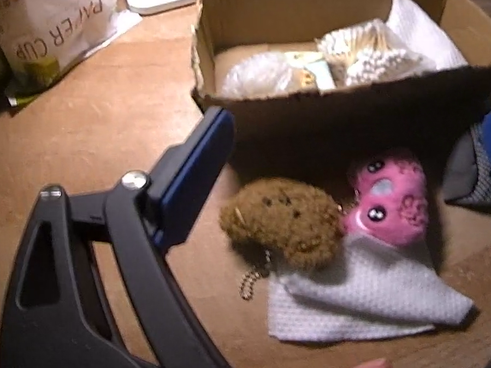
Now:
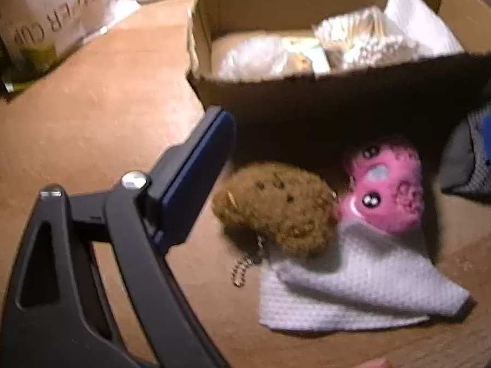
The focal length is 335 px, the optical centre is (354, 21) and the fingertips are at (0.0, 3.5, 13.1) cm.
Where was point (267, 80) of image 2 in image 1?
[272, 97]
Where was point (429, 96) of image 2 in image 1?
[432, 108]
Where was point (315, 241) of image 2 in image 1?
[322, 255]
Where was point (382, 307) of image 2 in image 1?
[387, 317]
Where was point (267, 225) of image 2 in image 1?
[274, 240]
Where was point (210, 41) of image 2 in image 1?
[213, 55]
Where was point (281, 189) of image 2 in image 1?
[288, 205]
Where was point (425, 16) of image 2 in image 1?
[427, 28]
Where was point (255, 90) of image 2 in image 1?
[260, 107]
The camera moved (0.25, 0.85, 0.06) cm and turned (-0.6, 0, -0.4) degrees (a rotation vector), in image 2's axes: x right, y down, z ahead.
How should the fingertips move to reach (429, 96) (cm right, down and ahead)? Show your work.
Match in image 1: (432, 108)
Lens distortion: small
With the camera's turn undone = (432, 108) rotated by (0.6, 0, 0.4) degrees = (431, 105)
Parallax in y = 105 - 96 = 9 px, too small to triangulate
Depth: about 28.1 cm
Right of the camera: about 6.4 cm
Down from the camera: about 6.5 cm
Offset = (right, down, depth) - fingertips = (6.4, 6.5, 28.1) - (0.0, 3.5, 13.1) = (6.4, 3.0, 15.0) cm
Is that point where the fingertips would close? no
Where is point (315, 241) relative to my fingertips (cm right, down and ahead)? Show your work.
Match in image 1: (322, 255)
Lens distortion: too large to triangulate
Depth: about 15.4 cm
Right of the camera: about -2.1 cm
Down from the camera: about 12.1 cm
Offset = (right, down, depth) - fingertips = (-2.1, 12.1, 15.4) - (0.0, 3.5, 13.1) = (-2.1, 8.6, 2.3) cm
Is that point where the fingertips would close? no
